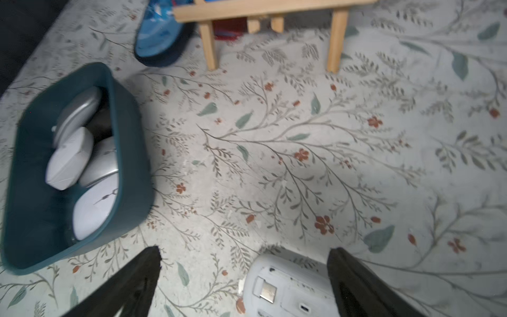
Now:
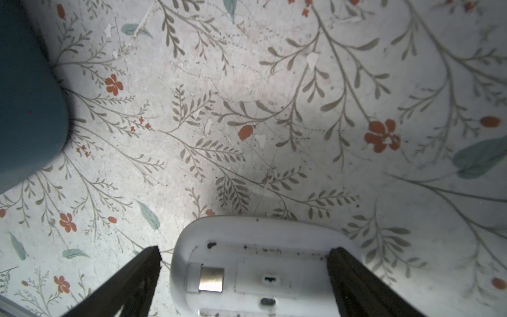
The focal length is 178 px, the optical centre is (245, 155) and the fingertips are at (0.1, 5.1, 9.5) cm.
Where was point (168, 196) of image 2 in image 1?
[199, 259]
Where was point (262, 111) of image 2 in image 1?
[259, 207]
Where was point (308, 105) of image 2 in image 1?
[283, 205]
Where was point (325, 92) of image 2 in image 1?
[291, 199]
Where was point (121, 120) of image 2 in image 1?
[180, 207]
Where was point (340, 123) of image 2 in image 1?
[301, 216]
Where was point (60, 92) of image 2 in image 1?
[152, 190]
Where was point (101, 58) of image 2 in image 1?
[178, 174]
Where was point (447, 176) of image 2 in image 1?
[364, 251]
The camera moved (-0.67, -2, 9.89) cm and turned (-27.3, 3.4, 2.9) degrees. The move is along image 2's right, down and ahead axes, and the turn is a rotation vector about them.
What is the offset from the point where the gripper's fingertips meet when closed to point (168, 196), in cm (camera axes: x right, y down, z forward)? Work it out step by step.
Same point in image 1: (199, 259)
Lens distortion: small, but non-square pixels can throw off triangulation
Depth by eye ~ 13.3 cm
Right of the camera ~ -5.7 cm
Down from the camera ~ 2.9 cm
From the fingertips = (right, down, depth) - fingertips = (-5.7, 2.9, 13.3) - (0.1, 5.1, 9.5) = (-5.8, -2.2, 3.8) cm
Is that point where the fingertips would close? no
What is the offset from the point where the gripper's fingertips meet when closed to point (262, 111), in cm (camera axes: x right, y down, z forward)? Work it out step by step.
Same point in image 1: (259, 207)
Lens distortion: small
Corrected for the turn = (259, 207) rotated by (27.3, -3.4, -2.9) degrees = (248, 120)
Shift in x = 248 - 262 = -14 px
Pixels from centre = 248 - 245 = 3 px
Depth = (focal length * move right - pixels from centre * move ahead) / shift = (178 * (-0.67) - 3 * 9.89) / (-14) = (-119.26 - 29.67) / (-14) = -148.93 / (-14) = 10.6 cm
Right of the camera ~ 1.0 cm
Down from the camera ~ -2.4 cm
From the fingertips = (right, down, depth) - fingertips = (1.0, -2.4, 10.6) - (0.1, 5.1, 9.5) = (0.9, -7.5, 1.1) cm
Is that point where the fingertips would close? no
